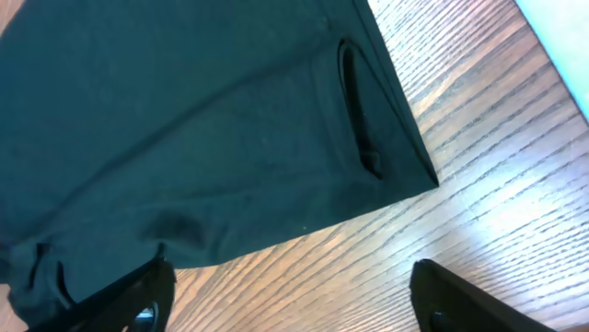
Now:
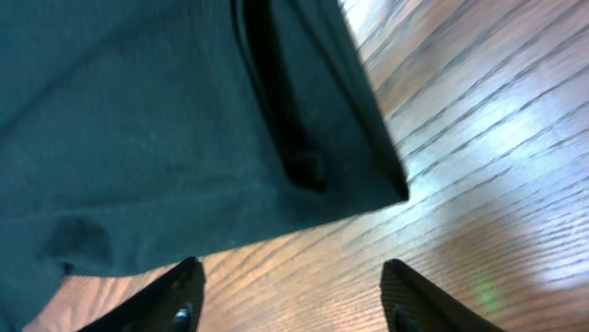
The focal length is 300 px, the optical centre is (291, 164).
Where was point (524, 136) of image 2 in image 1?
[453, 213]
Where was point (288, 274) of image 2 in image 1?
[310, 302]
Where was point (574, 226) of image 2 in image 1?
[495, 272]
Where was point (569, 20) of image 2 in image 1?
[463, 156]
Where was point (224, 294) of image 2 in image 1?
[259, 318]
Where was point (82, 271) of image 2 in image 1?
hidden
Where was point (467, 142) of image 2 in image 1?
[423, 214]
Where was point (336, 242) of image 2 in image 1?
[345, 277]
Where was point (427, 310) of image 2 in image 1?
on the gripper
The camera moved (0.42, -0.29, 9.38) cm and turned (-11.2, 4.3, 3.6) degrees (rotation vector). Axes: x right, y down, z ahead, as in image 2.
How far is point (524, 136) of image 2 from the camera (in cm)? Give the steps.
Match in image 1: (453, 213)
Lens distortion: small
With the camera's turn undone = (453, 213) rotated by (11.2, -4.3, -3.6) degrees = (424, 144)
Parallax in x = 424 - 524 = -100 px
Pixels from centre = 424 - 291 = 133 px
Depth = (focal length · move right - pixels from centre · move ahead) / parallax = (300 · 0.42 - 133 · 9.38) / (-100) = (126 - 1247.54) / (-100) = -1121.54 / (-100) = 11.2 cm
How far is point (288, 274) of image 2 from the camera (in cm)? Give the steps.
Match in image 1: (310, 302)
Lens distortion: small
With the camera's turn undone = (310, 302) rotated by (11.2, -4.3, -3.6) degrees = (293, 235)
Parallax in y = 235 - 274 = -39 px
Pixels from centre = 235 - 164 = 71 px
Depth = (focal length · move down - pixels from centre · move ahead) / parallax = (300 · (-0.29) - 71 · 9.38) / (-39) = (-87 - 665.98) / (-39) = -752.98 / (-39) = 19.3 cm
